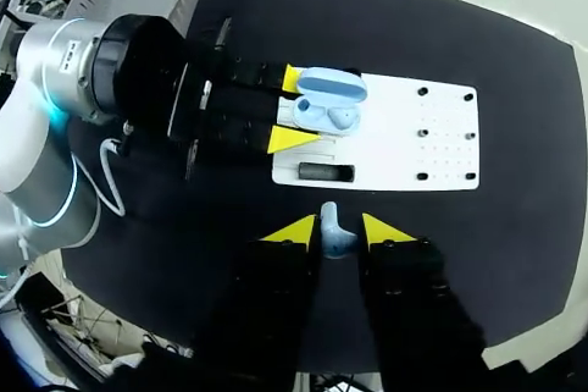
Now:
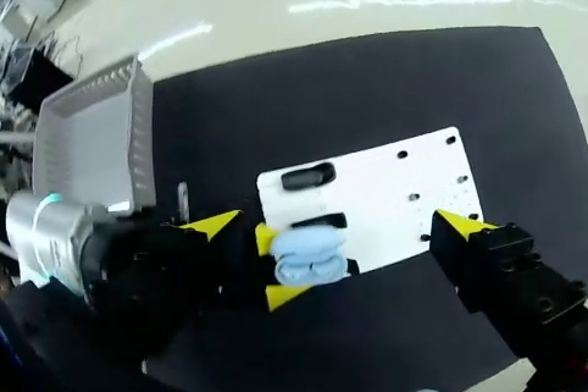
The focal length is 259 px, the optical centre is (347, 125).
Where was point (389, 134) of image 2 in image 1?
[416, 72]
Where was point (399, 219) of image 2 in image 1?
[403, 148]
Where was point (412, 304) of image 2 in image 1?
hidden
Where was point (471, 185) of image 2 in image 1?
[476, 146]
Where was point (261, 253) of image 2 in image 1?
[285, 89]
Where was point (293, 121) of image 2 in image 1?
[333, 32]
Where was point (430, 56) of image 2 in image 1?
[468, 25]
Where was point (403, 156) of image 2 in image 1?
[423, 94]
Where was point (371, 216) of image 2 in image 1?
[380, 135]
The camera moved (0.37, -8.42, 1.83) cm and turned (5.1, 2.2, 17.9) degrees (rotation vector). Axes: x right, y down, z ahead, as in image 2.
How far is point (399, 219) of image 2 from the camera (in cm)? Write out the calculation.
Match in image 1: (403, 148)
Lens distortion: too large to triangulate
Estimated depth ≈ 32.0 cm
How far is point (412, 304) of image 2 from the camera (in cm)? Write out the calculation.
Match in image 1: hidden, so can't triangulate
Estimated depth ≈ 28.3 cm
